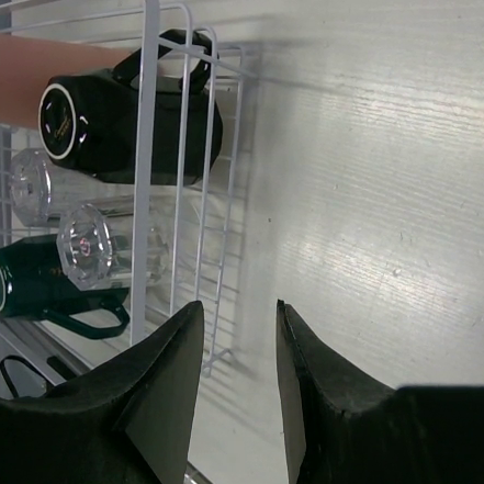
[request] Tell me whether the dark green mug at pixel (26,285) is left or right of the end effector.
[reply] Left.
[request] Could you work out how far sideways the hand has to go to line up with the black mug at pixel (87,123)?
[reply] Left: 98 mm.
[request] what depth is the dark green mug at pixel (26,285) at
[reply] Roughly 360 mm.
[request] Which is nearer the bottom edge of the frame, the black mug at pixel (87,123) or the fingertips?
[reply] The fingertips.
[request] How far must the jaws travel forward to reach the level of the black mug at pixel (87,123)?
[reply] Roughly 150 mm.
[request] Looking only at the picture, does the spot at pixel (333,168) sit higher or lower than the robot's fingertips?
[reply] Higher.
